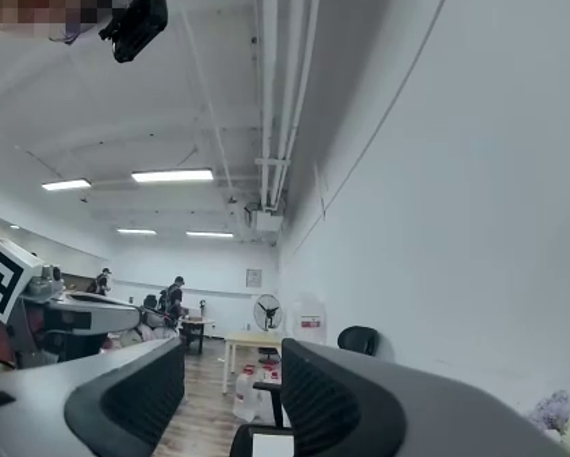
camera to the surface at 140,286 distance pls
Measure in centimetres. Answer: approx. 503.1 centimetres
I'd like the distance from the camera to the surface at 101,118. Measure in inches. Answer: approx. 87.6 inches
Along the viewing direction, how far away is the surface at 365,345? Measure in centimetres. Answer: approx. 93.4 centimetres
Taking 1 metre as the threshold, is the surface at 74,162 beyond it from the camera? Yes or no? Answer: yes
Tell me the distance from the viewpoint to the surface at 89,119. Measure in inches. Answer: approx. 85.4 inches
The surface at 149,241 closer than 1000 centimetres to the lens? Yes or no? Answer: yes
